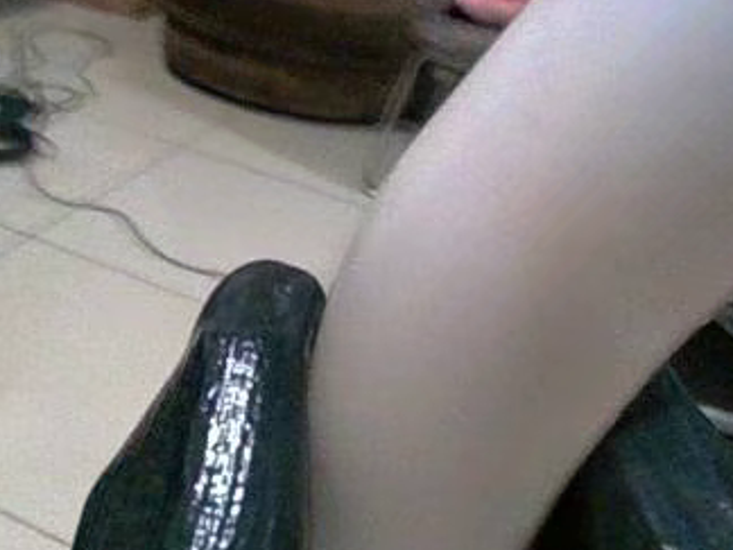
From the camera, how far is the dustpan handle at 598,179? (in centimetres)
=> ~5.8 cm
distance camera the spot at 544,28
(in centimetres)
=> ~6.2 cm
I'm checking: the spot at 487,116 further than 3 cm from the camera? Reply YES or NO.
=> YES
